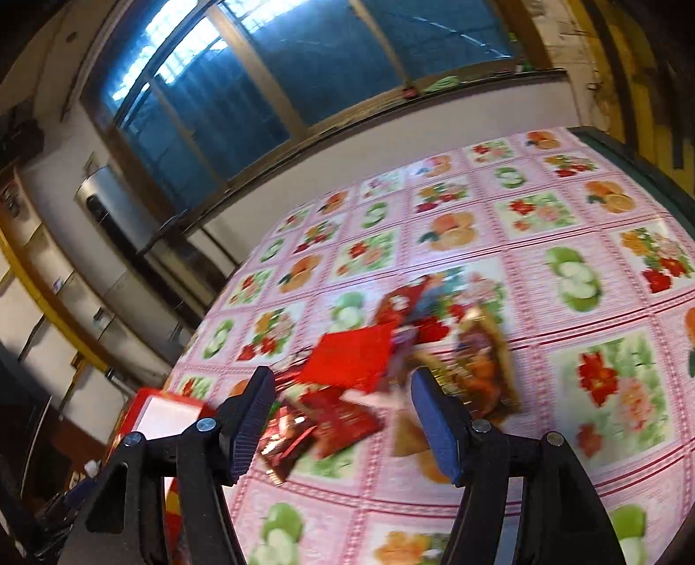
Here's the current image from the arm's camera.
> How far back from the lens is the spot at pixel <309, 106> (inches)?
The spot at pixel <309, 106> sits about 46.9 inches away.
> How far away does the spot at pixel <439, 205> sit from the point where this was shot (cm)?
Its depth is about 38.9 centimetres.
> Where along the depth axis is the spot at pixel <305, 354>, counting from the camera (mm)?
Roughly 284 millimetres.
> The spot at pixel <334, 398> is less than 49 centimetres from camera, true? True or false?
true
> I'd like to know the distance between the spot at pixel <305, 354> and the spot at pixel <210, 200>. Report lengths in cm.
It's about 180.2 centimetres.
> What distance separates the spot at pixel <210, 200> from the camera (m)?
Close to 1.679 metres.
